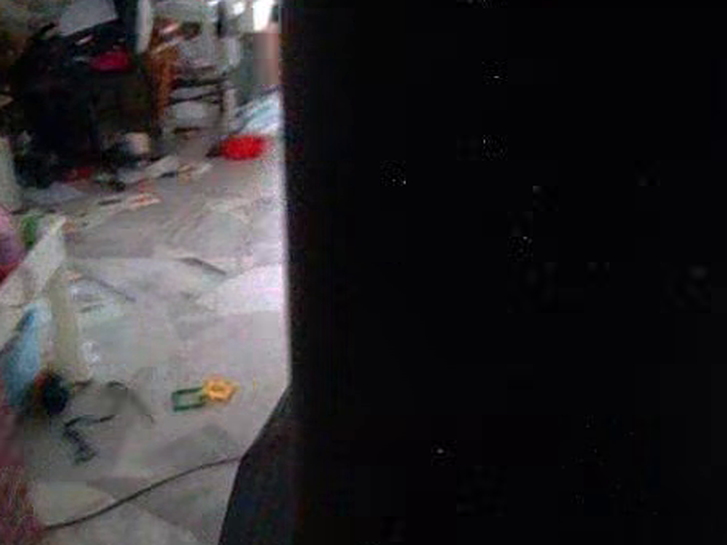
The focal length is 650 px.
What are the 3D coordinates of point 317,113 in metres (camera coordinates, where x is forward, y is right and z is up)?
(0.052, -0.004, 0.013)

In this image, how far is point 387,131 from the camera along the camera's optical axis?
2.08 inches

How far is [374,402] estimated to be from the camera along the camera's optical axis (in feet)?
0.194

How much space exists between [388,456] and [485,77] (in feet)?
0.115

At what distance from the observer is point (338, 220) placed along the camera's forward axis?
54 millimetres

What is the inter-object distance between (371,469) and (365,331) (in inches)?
0.54

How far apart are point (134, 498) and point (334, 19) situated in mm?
1228

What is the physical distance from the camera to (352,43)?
5.1cm

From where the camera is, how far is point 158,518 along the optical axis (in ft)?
3.584

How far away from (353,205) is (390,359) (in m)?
0.015

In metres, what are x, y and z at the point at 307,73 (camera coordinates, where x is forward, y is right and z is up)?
(0.052, -0.004, 0.016)

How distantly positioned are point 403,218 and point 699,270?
0.027 metres

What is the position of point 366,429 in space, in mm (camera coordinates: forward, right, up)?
(60, 0, -15)

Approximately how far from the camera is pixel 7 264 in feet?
3.357

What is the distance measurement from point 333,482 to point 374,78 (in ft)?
0.120

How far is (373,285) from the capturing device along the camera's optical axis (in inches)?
2.21

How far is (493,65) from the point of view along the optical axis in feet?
0.170

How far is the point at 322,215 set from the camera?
0.178 ft
